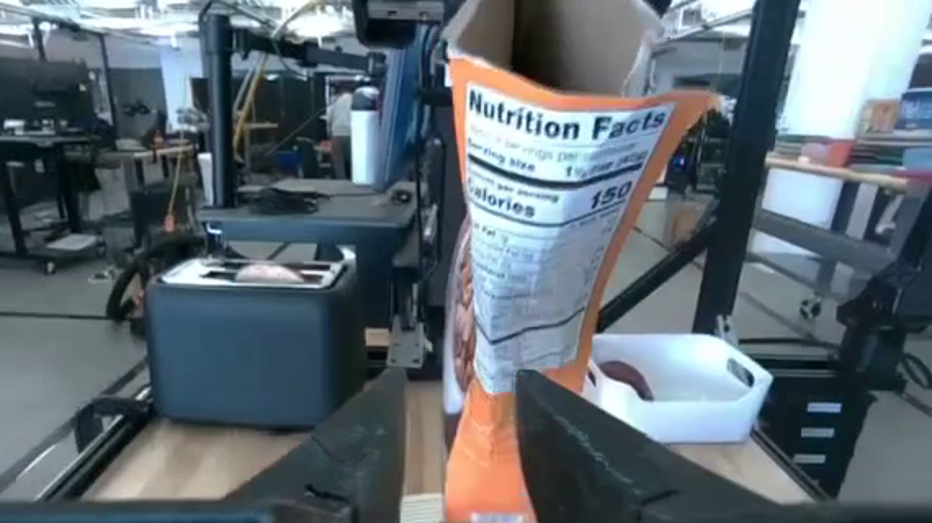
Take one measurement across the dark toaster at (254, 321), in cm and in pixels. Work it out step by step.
Real size ≈ 19.4 cm
Edges: (250, 260), (262, 426)
Size in the image = √((262 - 250)² + (426 - 260)²) = 166 px
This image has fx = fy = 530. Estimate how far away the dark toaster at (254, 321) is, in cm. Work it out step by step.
Distance = focal length · real size / size in the image = 530 · 19.4 / 166 = 61.9 cm
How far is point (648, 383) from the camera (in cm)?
67.6
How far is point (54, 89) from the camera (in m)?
4.226
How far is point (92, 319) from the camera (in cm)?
323.9
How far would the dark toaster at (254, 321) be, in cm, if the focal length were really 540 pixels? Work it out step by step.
Distance = focal length · real size / size in the image = 540 · 19.4 / 166 = 63.1 cm
